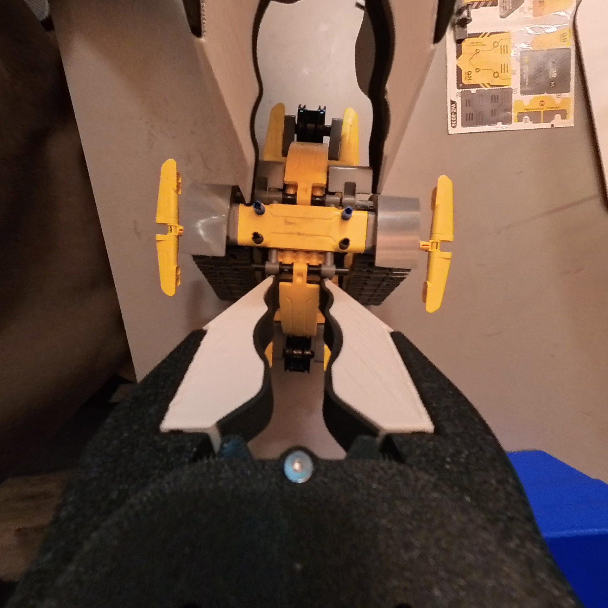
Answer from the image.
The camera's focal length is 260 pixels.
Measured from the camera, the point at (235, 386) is 0.07 m away.
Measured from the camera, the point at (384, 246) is 0.14 m away.
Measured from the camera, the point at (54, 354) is 0.21 m away.
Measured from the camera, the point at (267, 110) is 0.25 m away.
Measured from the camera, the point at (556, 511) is 0.20 m away.
